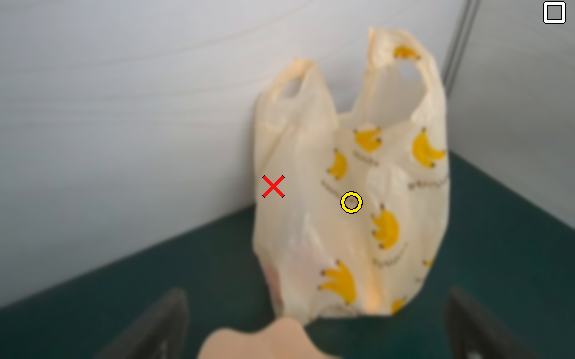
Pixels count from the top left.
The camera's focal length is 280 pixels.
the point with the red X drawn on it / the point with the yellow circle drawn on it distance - 4.6 inches
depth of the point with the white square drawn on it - 19.1 inches
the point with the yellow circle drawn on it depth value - 16.0 inches
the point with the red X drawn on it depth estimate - 16.5 inches
